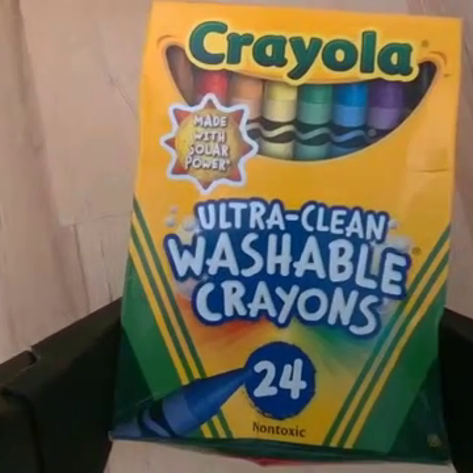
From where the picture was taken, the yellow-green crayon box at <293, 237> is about 4 inches away.
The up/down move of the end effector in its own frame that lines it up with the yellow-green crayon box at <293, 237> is 1 inch up.
